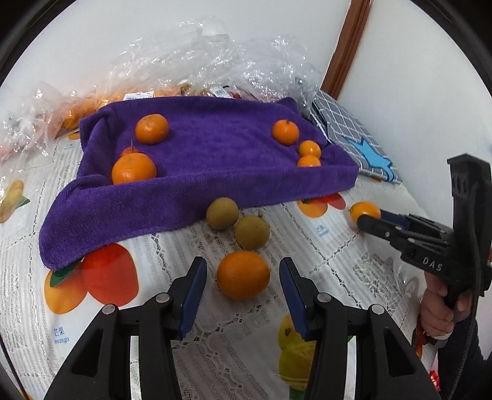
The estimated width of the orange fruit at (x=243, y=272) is 33 millimetres.
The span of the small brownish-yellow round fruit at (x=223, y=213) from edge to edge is 26 millimetres.
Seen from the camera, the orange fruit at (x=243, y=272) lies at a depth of 106 millimetres.
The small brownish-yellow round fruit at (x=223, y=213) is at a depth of 138 millimetres.
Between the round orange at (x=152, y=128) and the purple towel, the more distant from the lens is the purple towel.
